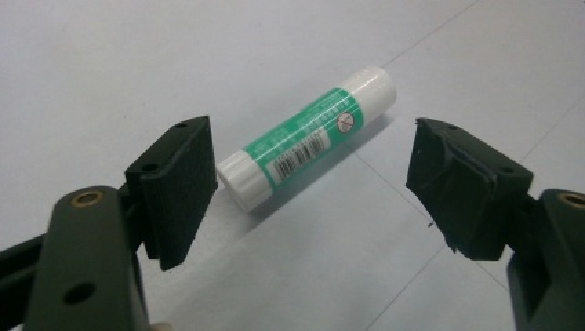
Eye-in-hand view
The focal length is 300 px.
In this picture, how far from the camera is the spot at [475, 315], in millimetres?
around 121 millimetres
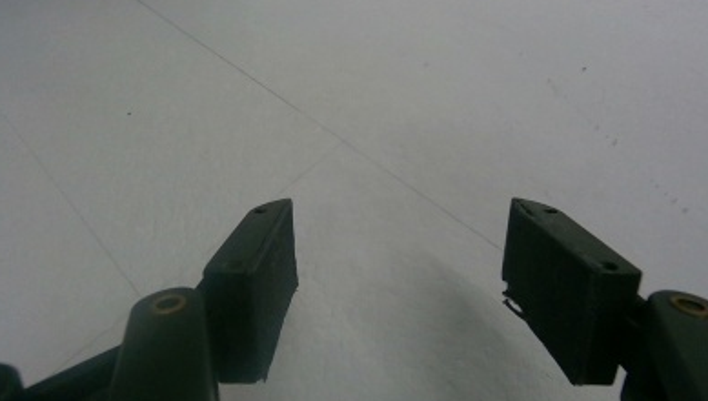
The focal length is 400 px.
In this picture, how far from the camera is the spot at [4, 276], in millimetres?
around 142 millimetres
